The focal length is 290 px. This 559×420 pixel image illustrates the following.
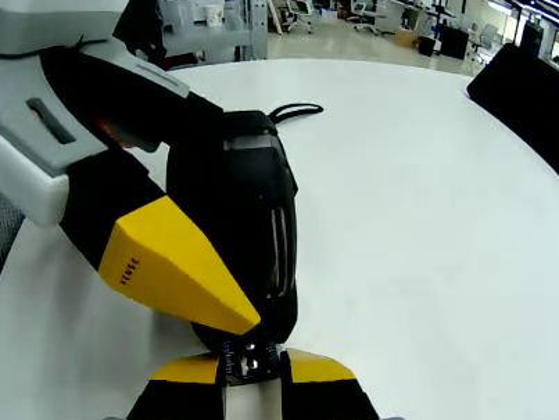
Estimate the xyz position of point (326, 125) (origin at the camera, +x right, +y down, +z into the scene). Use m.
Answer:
(0.047, -0.082, 0.277)

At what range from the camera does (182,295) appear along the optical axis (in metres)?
0.076

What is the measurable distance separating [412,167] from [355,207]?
0.081 metres

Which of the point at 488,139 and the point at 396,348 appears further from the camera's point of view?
the point at 488,139

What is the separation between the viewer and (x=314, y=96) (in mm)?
326

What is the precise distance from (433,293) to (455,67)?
15.362ft

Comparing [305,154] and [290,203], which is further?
[305,154]

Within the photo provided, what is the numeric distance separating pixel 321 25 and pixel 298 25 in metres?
0.716

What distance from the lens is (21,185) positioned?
5.7 cm

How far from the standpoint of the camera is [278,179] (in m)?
0.090

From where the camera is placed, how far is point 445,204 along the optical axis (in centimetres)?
20.4

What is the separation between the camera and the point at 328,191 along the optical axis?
20.7cm

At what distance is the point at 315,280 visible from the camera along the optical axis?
156mm

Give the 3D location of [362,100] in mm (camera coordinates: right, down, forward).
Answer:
(102, -130, 326)

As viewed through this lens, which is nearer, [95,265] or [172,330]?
[95,265]

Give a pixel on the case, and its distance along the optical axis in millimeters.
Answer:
[254, 223], 88 millimeters

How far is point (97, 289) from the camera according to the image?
142mm

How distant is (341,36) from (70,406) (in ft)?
15.725
